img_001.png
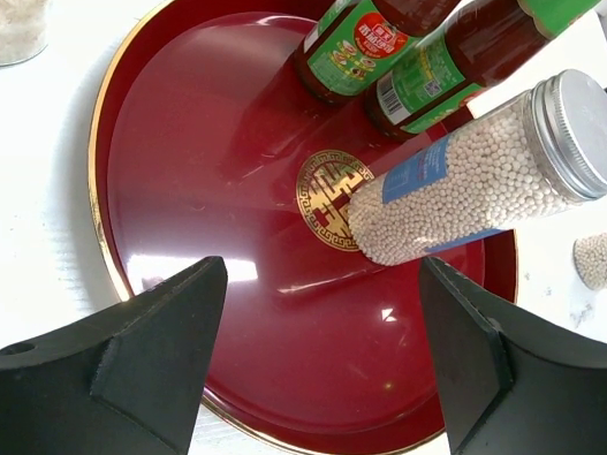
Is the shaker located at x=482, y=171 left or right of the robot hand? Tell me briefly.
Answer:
I'm going with right.
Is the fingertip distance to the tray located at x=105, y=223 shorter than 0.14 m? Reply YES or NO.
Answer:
YES
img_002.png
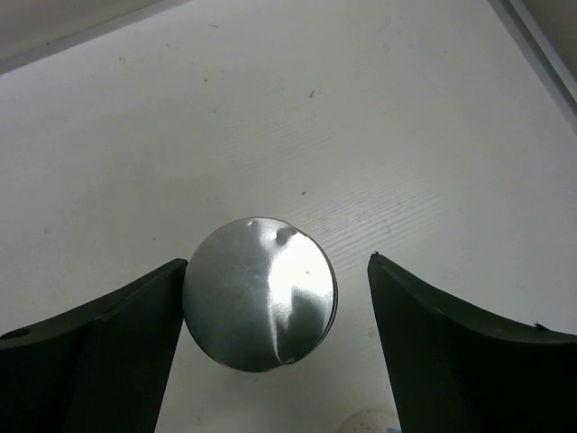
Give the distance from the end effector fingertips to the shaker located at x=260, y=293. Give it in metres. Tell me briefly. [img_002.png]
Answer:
Looks like 0.023 m.
